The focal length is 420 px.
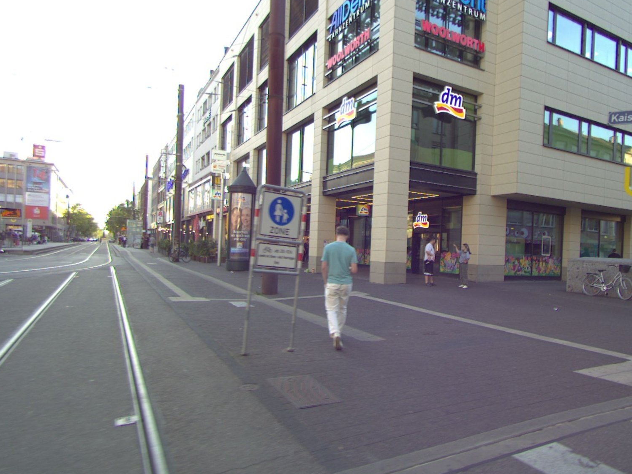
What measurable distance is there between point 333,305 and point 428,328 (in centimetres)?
280

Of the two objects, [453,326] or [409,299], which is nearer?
[453,326]

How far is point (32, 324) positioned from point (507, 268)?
18.6 meters

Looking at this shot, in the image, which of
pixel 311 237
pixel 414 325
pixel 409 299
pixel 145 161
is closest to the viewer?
pixel 414 325

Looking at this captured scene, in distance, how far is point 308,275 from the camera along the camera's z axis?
1885 centimetres

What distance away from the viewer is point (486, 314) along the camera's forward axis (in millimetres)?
9748

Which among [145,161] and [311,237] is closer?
[311,237]

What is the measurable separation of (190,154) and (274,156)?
149 feet

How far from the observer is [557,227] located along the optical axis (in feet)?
70.5

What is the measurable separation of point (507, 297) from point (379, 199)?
5.74 meters

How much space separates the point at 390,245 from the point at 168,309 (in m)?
9.32

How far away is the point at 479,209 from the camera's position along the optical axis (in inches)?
712

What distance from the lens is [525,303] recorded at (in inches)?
491

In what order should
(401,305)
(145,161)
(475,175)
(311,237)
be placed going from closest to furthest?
(401,305)
(475,175)
(311,237)
(145,161)

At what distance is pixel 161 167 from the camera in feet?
260

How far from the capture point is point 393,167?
52.3 ft

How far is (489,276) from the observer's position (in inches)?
728

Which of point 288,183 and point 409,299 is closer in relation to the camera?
point 409,299

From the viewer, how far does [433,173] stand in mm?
17167

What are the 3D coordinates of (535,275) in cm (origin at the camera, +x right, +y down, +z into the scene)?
(1112, 187, 2065)

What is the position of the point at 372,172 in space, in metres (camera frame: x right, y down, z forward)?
(2.26, -2.47, 16.61)

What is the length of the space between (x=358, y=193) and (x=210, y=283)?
29.1ft

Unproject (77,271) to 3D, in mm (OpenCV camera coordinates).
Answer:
(-9675, 1365, 17261)
